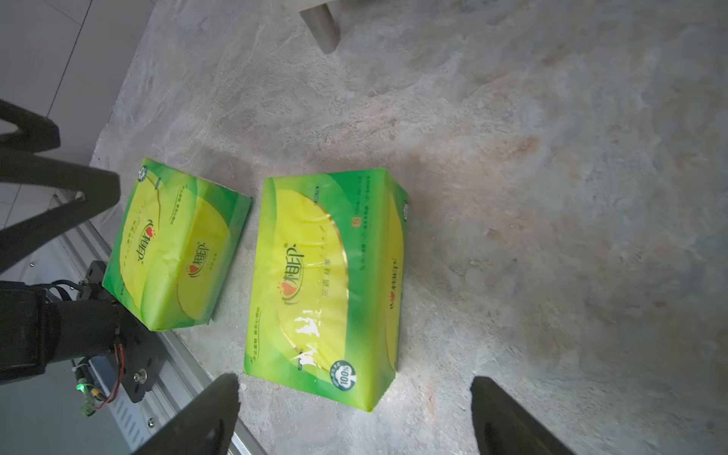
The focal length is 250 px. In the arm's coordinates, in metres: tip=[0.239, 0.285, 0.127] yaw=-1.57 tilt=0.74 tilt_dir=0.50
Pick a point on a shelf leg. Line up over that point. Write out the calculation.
Shelf leg: at (321, 23)
Spot straight below the gripper: (413, 333)
Offset right in the picture: about -0.071 m
Offset up in the picture: about 0.262 m
Picture right, in the arm's axes = (cos(yaw), sin(yaw)) = (cos(-1.57), sin(-1.57)) = (0.001, -1.000)
Picture up, in the arm's axes = (-sin(yaw), cos(yaw)) = (1.000, 0.001)
Move = offset right * picture right + offset up * picture up = -0.071 * (0.001, -1.000) + 0.262 * (1.000, 0.001) = (0.262, 0.071) m
Goal = tip + move = (0.239, 0.285) + (0.262, 0.071) = (0.501, 0.356) m
Length of the move = sqrt(0.262^2 + 0.071^2) = 0.271 m
Lined up before moving (within 0.02 m)? 0.271 >= 0.02, so no
